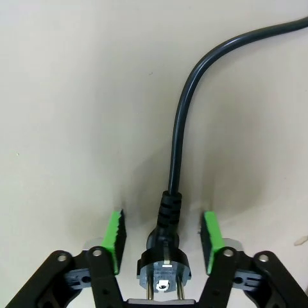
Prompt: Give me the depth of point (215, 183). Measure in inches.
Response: 5.9 in.

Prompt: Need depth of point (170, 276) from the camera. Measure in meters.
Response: 0.126 m.

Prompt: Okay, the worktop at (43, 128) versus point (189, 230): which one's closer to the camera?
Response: The worktop at (43, 128).

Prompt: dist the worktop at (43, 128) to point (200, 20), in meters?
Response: 0.118 m.

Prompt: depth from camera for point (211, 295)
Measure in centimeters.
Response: 7.2 cm.

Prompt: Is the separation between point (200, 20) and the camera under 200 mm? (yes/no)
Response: Yes.

